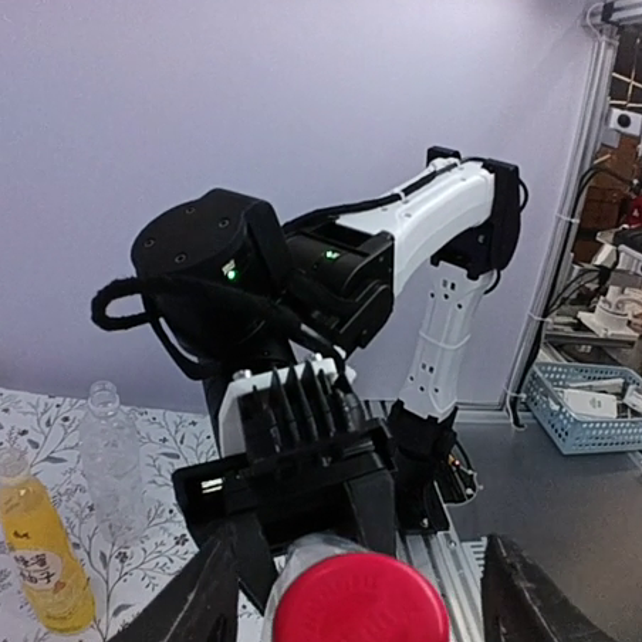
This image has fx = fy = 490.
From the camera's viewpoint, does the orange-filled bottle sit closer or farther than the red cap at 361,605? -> farther
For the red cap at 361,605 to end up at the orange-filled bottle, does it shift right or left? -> left
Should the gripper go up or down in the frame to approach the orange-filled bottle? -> down
